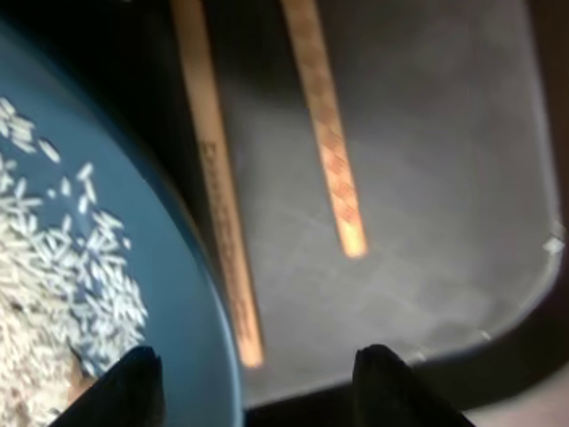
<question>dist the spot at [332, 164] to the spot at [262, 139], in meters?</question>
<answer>Around 0.019 m.</answer>
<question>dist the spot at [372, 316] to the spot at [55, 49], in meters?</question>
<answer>Around 0.113 m.</answer>
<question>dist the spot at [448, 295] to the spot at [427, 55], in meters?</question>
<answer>Around 0.070 m.</answer>
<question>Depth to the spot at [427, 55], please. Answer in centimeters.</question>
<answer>I'd estimate 12.8 cm.</answer>
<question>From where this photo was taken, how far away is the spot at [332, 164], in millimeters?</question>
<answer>139 mm.</answer>
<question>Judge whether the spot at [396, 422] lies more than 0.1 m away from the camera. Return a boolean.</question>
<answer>False</answer>
